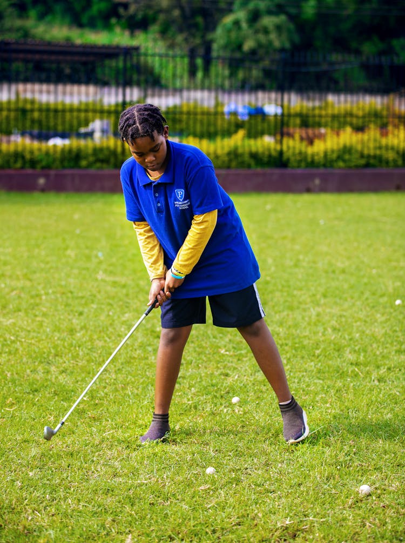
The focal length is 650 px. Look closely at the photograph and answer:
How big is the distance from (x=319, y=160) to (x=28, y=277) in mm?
9146

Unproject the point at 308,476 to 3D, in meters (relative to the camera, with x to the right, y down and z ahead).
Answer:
(0.48, 0.92, 2.94)

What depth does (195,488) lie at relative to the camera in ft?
9.36

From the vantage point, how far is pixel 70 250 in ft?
25.2

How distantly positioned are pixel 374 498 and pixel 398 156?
12561mm

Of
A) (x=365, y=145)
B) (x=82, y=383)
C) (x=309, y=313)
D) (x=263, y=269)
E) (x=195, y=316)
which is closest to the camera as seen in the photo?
(x=195, y=316)

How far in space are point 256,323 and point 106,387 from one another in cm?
119

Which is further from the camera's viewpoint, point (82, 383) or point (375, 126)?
point (375, 126)

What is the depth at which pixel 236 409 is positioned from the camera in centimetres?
366

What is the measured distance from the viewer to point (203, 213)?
3002mm

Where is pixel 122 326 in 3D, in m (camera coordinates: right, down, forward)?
(-0.62, 0.42, 5.04)

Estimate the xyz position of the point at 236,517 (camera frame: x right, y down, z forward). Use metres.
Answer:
(0.14, 0.99, 2.65)

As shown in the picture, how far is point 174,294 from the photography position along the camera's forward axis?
322cm

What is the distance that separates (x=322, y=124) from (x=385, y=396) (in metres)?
12.8

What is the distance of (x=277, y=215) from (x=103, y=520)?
8094 mm

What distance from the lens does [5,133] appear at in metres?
15.3

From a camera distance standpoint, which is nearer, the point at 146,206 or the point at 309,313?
the point at 146,206

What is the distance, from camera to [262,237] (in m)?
8.56

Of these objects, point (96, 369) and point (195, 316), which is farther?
point (96, 369)

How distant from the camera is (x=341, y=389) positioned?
3906mm

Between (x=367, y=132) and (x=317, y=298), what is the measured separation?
9846mm

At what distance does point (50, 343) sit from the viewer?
465cm

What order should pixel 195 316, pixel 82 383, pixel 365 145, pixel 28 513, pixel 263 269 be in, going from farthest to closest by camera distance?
pixel 365 145
pixel 263 269
pixel 82 383
pixel 195 316
pixel 28 513
